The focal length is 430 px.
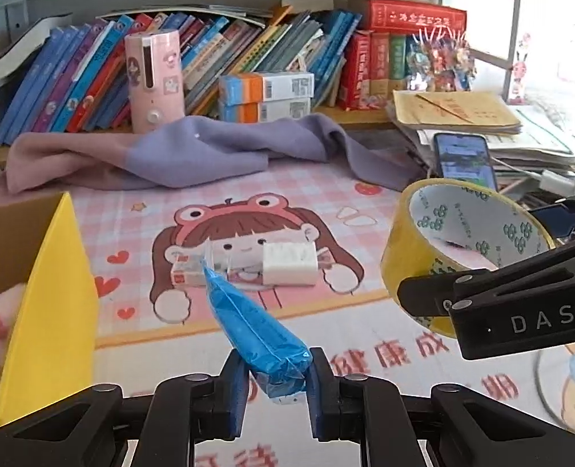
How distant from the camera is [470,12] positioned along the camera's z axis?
76.5 centimetres

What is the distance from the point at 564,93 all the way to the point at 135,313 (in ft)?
4.125

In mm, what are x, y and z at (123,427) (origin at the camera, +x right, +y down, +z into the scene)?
(-36, 42, 81)

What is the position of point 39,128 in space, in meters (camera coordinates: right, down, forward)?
(-0.421, -0.184, 0.625)

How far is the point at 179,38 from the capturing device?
57.6 centimetres

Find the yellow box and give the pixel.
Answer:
(51, 285)

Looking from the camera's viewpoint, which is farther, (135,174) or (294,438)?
(135,174)

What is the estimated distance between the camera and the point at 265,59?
26.33 inches

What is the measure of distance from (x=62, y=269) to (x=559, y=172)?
23.61 inches

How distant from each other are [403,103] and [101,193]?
460mm

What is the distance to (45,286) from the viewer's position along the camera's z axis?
0.746ft

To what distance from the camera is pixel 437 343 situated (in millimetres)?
335

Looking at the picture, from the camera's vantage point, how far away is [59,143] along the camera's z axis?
519 millimetres

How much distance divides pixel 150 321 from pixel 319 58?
0.542 m

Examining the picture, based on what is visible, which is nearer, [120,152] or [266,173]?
[120,152]

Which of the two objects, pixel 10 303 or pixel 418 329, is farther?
pixel 418 329

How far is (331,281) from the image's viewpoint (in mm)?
403

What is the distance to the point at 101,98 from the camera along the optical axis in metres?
0.630
